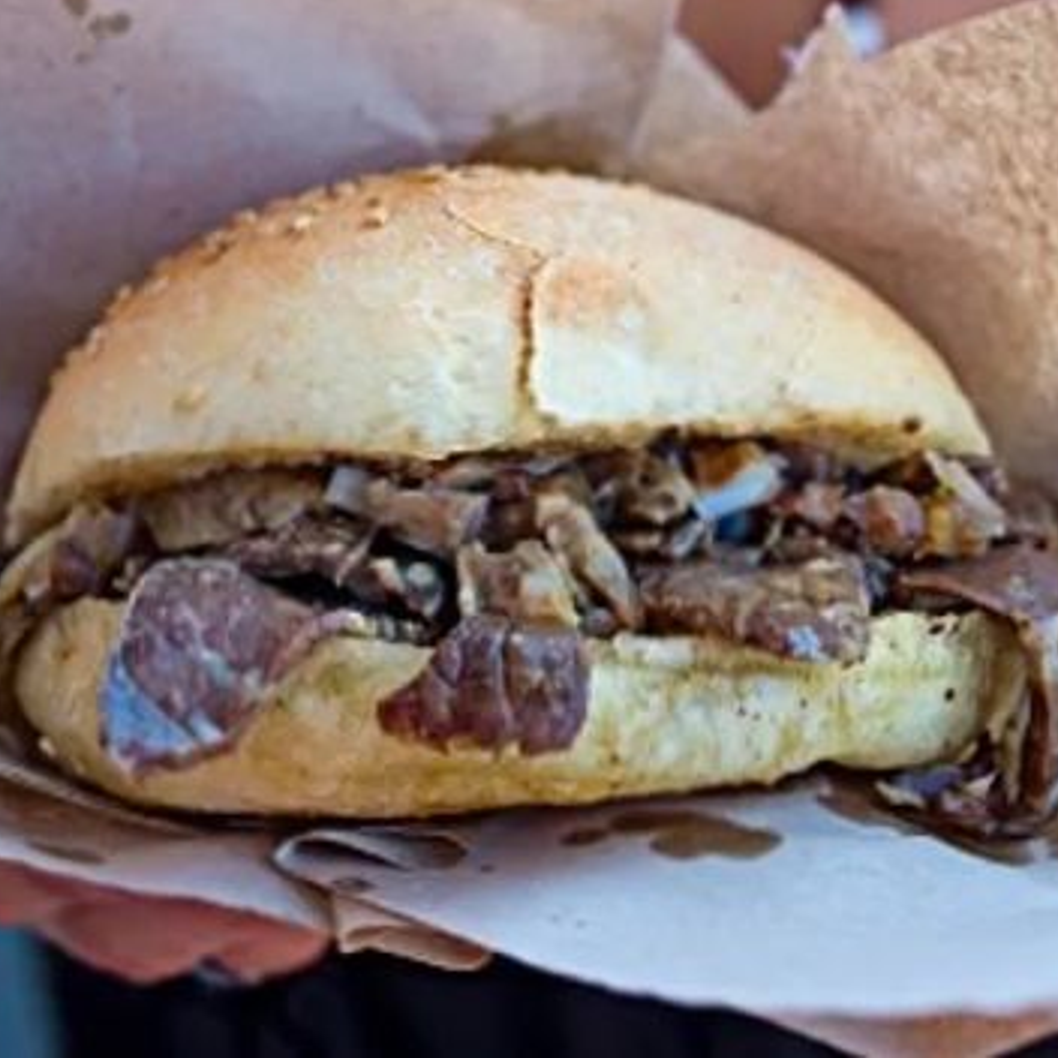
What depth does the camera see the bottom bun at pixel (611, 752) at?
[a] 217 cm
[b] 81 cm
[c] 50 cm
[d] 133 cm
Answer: [c] 50 cm
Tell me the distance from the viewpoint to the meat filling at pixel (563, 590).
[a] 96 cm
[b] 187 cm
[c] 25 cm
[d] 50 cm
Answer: [d] 50 cm
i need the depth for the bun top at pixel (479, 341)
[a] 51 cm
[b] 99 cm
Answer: [a] 51 cm
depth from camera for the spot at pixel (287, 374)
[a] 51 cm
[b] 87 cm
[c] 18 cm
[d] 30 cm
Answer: [a] 51 cm
